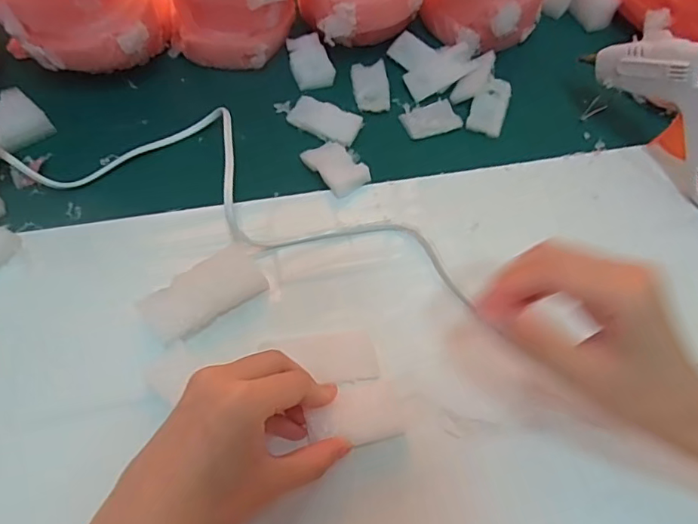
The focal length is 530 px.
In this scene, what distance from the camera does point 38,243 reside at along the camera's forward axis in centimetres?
33.8

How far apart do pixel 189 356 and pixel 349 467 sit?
110mm

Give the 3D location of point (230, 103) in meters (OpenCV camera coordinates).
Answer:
(-0.094, -0.126, 0.423)

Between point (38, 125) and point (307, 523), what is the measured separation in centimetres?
33.1

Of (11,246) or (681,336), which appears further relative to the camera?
(11,246)

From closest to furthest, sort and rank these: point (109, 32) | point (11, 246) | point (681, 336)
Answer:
point (681, 336)
point (11, 246)
point (109, 32)

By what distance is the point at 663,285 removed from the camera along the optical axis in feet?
0.795

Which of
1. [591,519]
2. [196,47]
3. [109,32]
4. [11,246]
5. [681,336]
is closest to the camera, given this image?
[681,336]

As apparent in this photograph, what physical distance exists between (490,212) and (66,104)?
32.7cm

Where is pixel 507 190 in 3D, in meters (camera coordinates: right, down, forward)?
(0.116, -0.052, 0.389)

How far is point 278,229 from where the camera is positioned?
358 millimetres

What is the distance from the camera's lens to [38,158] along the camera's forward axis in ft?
1.237

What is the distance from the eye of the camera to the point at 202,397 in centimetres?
23.1

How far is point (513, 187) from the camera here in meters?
0.391

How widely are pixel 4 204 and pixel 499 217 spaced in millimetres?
337

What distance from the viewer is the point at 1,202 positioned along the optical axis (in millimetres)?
355

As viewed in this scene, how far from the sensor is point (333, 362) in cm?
31.4

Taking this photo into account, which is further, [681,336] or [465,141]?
[465,141]

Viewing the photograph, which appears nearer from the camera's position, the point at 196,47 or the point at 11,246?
the point at 11,246

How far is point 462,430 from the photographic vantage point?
0.300 m

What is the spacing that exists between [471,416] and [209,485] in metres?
0.153

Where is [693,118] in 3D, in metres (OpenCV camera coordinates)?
(0.235, -0.098, 0.363)

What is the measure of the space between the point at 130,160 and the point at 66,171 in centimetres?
4.3
